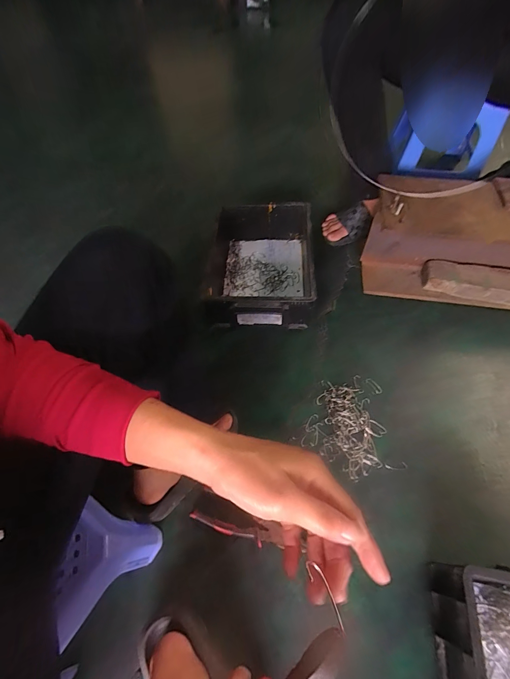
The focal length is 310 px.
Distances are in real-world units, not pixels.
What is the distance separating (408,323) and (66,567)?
80.5 centimetres

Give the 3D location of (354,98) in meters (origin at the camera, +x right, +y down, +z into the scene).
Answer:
(0.242, -0.588, 0.756)

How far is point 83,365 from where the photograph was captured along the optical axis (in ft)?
0.89

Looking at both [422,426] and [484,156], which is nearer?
[422,426]

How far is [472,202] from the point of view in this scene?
677 millimetres

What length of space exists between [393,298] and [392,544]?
55.2 cm

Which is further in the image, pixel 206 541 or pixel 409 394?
pixel 409 394

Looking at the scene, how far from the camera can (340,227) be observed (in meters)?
0.90

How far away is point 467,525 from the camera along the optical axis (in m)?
0.55

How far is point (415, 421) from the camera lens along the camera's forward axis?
639mm

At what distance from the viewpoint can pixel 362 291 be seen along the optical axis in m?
0.81

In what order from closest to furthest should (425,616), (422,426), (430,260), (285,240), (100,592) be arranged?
(100,592), (425,616), (422,426), (430,260), (285,240)

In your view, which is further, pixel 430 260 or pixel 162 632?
pixel 430 260

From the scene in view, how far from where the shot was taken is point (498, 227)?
2.103 feet

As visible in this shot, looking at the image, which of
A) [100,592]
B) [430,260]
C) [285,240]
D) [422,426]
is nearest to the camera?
[100,592]

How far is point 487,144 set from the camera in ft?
2.97

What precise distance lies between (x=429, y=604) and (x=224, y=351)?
1.821ft

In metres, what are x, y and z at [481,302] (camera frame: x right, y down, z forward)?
(0.567, -0.092, 0.774)

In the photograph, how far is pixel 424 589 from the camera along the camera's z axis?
49.4cm

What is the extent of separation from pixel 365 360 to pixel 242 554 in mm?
465

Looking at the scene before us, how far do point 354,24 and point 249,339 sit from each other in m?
0.67

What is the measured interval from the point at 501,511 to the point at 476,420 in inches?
6.37

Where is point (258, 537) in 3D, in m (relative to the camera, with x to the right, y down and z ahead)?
(0.006, 0.335, 0.523)
